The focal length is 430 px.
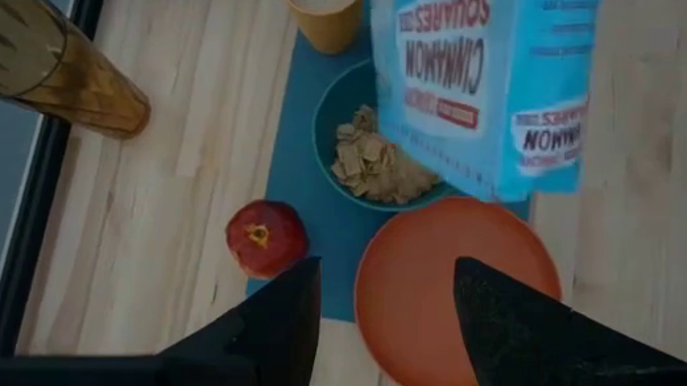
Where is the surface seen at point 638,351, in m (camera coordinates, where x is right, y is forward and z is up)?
(0.043, 0.060, -0.023)

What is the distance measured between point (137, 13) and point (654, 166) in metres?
0.609

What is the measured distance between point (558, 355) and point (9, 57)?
0.439 meters

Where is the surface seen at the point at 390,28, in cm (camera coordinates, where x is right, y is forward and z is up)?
(3.3, 29.7, 11.4)

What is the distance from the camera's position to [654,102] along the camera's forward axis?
0.462 meters

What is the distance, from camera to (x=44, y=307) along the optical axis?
455mm

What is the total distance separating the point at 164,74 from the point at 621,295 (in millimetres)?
554

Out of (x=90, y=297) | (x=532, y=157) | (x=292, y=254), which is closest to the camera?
(x=532, y=157)

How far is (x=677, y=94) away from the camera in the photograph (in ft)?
1.517

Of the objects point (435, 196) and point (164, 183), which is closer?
point (435, 196)

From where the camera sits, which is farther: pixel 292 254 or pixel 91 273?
pixel 91 273

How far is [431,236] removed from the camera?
435 millimetres

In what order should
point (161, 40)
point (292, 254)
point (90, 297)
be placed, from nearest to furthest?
1. point (292, 254)
2. point (90, 297)
3. point (161, 40)

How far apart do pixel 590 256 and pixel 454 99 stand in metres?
0.322

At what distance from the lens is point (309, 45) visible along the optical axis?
19.31 inches

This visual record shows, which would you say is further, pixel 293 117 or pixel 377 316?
pixel 293 117

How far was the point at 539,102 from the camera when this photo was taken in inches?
6.68

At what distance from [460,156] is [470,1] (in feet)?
0.233

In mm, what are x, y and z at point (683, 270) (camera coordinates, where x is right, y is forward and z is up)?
(358, 431, -82)

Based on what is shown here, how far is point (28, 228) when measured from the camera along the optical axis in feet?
1.509

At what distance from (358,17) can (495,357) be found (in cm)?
40.5

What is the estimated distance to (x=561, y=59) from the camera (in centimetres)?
16.4

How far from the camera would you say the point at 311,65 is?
486mm
